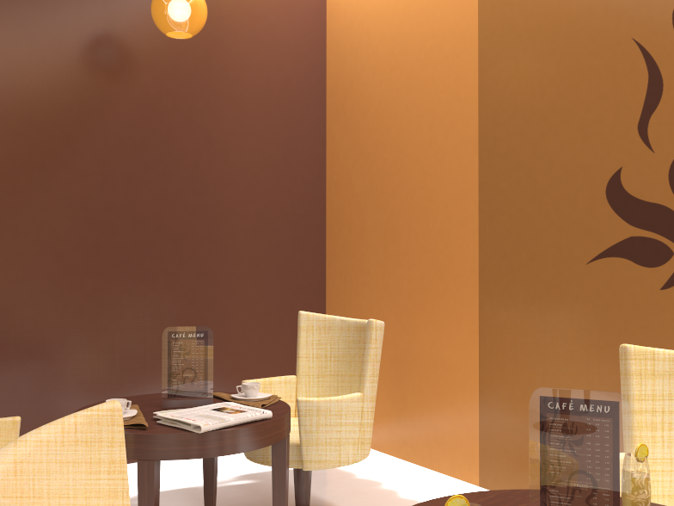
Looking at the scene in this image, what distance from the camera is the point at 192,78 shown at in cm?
475

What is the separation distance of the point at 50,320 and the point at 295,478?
5.37ft

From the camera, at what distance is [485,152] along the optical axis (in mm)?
3988

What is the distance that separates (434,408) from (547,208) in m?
1.37

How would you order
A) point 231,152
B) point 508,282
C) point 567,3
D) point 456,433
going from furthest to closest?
point 231,152
point 456,433
point 508,282
point 567,3

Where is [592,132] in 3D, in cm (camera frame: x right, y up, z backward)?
(115, 54, -341)

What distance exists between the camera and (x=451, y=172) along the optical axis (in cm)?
421

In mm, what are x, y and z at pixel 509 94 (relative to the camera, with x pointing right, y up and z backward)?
(875, 805, -3843)

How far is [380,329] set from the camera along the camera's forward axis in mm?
3599

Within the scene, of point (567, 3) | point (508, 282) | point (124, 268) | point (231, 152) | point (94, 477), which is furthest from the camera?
point (231, 152)

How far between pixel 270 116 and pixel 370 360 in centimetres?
215

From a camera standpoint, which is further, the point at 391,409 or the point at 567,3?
the point at 391,409

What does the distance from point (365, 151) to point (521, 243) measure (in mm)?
1477

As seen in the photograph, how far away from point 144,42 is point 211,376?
7.62 feet

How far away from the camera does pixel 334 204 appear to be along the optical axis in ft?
17.1

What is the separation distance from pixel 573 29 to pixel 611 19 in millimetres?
208

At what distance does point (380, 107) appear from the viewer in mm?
4773

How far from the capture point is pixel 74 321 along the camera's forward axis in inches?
170

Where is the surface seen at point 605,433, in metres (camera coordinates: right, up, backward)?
(0.56, -0.38, -1.59)

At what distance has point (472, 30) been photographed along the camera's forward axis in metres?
4.08

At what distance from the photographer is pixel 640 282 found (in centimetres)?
320

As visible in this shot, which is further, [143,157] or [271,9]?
[271,9]

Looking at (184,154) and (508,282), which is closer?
(508,282)
